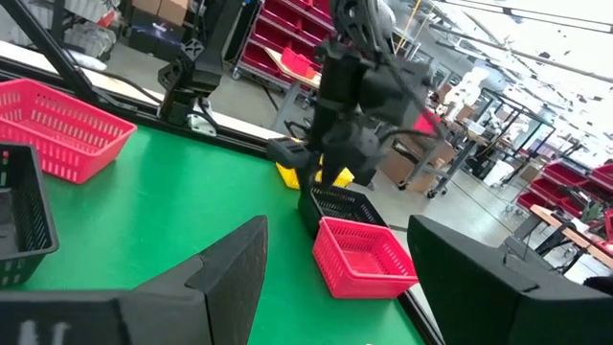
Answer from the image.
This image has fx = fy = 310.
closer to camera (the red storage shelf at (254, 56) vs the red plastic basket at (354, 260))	red plastic basket
